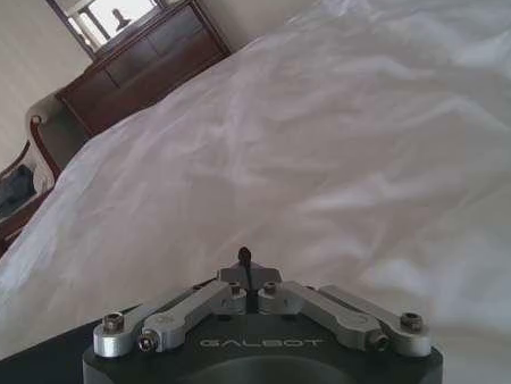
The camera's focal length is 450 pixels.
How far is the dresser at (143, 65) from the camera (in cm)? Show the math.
True span ≈ 113.5 cm
Opposite edges: (72, 112), (210, 22)
Apparent span = √((210 − 72)² + (112 − 22)²) = 165 px
Depth = focal length × true span ÷ apparent span = 450 × 113.5 ÷ 165 = 309.5 cm
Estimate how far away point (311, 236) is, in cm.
38.1
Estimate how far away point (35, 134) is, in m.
2.87
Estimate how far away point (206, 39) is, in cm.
288.7
